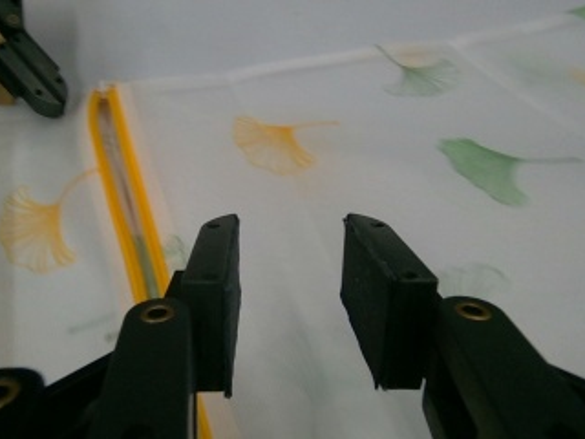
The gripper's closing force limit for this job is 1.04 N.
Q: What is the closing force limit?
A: The closing force limit is 1.04 N.
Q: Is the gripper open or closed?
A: It is open.
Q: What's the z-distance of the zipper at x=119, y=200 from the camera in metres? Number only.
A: 0.183
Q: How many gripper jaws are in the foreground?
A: There are two gripper jaws in the foreground.
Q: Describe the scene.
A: Two black gripper jaws reach over a pale surface printed with yellow and green fan-shaped leaves. A long strip with yellow-orange edges lies on the left, running partly behind the gripper. Part of another dark mechanical object shows in the top left corner.
